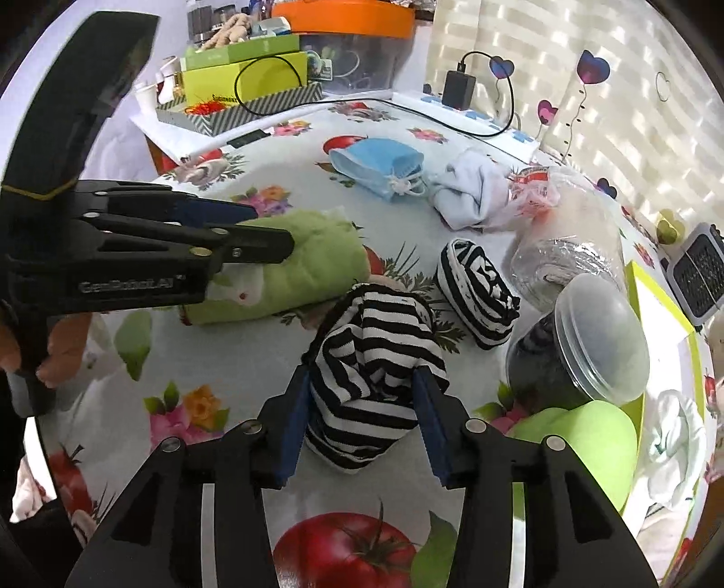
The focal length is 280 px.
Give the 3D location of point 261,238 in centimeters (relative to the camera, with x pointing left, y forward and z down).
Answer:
(4.8, 12.6, -3.1)

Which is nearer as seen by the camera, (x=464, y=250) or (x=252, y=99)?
(x=464, y=250)

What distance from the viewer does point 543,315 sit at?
16.5 centimetres

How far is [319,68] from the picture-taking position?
402 mm

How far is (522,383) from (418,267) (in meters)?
0.098

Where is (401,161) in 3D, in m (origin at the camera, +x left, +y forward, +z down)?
(-0.033, 0.197, -0.112)

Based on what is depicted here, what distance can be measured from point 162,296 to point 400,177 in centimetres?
18.4

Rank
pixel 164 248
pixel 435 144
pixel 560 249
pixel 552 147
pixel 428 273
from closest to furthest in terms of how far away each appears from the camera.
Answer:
1. pixel 164 248
2. pixel 560 249
3. pixel 428 273
4. pixel 435 144
5. pixel 552 147

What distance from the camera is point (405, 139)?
30.2 centimetres

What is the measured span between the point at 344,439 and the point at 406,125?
39.4 cm

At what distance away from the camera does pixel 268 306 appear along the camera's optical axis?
0.471 ft

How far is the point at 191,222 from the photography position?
14.2 cm

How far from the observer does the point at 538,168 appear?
14.9 cm

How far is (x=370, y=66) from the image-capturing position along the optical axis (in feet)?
1.389

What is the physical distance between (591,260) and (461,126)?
34.1 cm

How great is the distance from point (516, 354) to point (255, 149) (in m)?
0.324

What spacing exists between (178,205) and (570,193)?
10.71 inches

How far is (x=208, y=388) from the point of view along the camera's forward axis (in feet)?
0.413

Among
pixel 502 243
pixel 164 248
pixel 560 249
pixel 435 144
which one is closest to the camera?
pixel 164 248

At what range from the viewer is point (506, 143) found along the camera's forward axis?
32.0cm

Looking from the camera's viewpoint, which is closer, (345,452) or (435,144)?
(345,452)

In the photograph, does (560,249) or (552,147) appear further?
(552,147)

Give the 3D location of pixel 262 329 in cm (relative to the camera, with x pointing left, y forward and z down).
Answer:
(5.4, 14.8, 1.4)
